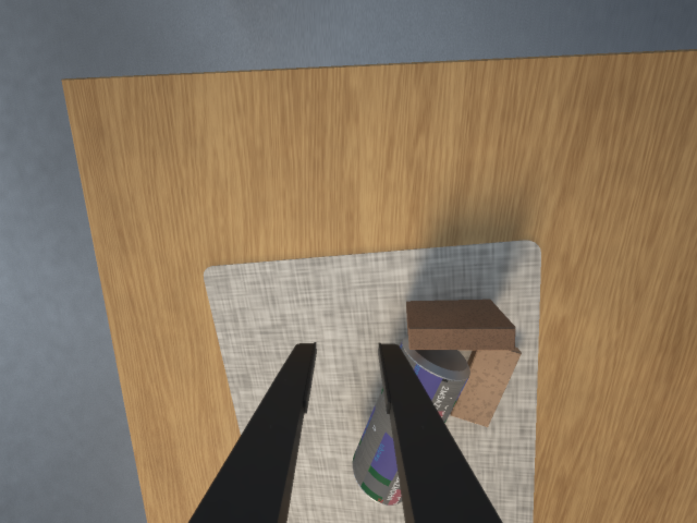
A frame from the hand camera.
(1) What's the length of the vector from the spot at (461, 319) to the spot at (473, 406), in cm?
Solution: 9.9 centimetres
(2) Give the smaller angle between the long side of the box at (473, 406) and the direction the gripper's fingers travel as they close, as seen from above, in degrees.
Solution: 77°
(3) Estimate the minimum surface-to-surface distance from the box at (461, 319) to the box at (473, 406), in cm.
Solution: 1.6 centimetres
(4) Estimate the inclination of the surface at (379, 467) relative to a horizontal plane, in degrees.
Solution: 23°
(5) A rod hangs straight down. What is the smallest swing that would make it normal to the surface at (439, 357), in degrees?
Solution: 90°
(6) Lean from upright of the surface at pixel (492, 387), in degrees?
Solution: 90°
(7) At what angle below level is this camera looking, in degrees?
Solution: 74°
